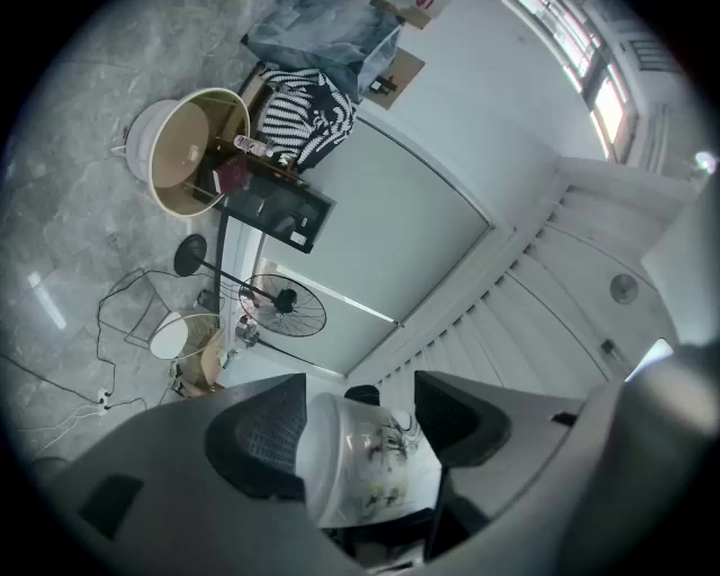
The surface at (386, 242) sits 1.81 m from the camera.
Measured from the camera, the surface at (444, 284) is 2.05 m away.
From the lens, the surface at (284, 224) is about 1.09 m away.
From the viewpoint of this photo, the surface at (398, 367) is 2.62 m away.
Of the two, the surface at (240, 316) and the surface at (430, 378), the farther is the surface at (240, 316).
The distance between the lens and the surface at (394, 339) is 2.54 m.
